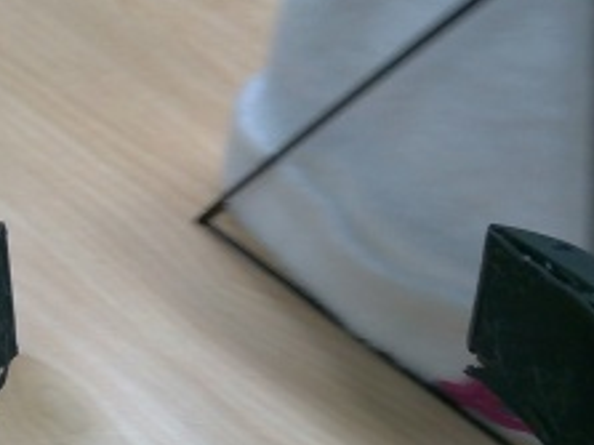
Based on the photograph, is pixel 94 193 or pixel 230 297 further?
pixel 94 193

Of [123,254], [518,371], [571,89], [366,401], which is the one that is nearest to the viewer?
[518,371]

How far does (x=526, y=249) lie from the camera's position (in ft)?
0.29

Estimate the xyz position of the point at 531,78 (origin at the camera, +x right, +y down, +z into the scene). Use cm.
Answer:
(6.7, -4.2, 18.2)

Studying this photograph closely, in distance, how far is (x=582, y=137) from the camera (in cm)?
18.4

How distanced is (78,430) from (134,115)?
18.4 cm

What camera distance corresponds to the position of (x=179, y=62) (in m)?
0.37

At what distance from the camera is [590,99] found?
17.8 cm

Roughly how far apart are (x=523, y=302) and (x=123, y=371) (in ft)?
0.60

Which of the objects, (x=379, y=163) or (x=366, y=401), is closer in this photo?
(x=379, y=163)

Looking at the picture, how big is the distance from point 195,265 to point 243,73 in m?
0.15

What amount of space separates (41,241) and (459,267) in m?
0.18

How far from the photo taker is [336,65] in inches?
8.43

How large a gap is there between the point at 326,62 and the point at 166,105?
15.2 cm

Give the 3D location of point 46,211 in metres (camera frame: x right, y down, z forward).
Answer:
(-0.125, -0.005, 0.274)

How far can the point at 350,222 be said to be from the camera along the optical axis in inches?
9.34

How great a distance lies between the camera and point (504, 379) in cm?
9.3

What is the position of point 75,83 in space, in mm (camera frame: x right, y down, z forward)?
(-136, -85, 337)

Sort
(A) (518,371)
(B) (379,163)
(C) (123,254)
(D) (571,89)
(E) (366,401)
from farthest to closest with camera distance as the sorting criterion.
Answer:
(C) (123,254) > (E) (366,401) > (B) (379,163) > (D) (571,89) > (A) (518,371)

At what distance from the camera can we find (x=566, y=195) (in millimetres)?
194

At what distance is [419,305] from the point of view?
23.0 centimetres

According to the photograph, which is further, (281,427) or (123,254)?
(123,254)
